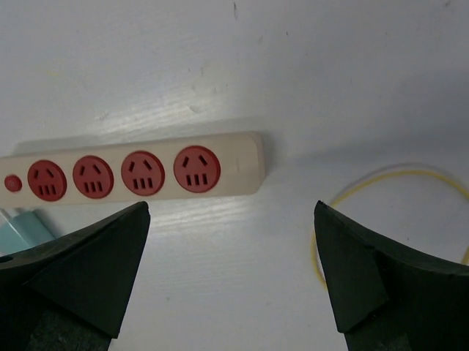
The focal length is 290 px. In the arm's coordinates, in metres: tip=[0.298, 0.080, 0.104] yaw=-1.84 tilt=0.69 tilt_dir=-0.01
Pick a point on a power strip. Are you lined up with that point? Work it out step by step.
Power strip: at (222, 164)
Where the gripper would land if lowered straight down: (252, 180)
Offset right in the picture ≈ -0.022 m
Offset up in the picture ≈ 0.011 m
Picture right, in the arm's axes = (cos(yaw), sin(yaw)) = (cos(-1.84), sin(-1.84)) = (-0.266, -0.964)
Picture up, in the arm's axes = (-sin(yaw), cos(yaw)) = (0.964, -0.266)
Move = offset right × picture right + offset up × picture up = -0.022 × (-0.266, -0.964) + 0.011 × (0.964, -0.266) = (0.016, 0.018) m
New position = tip + move = (0.298, 0.080) + (0.016, 0.018) = (0.314, 0.098) m
Distance to move = √(0.016² + 0.018²) = 0.024 m
Lined up (within 0.02 m)? 0.024 ≥ 0.02, so no
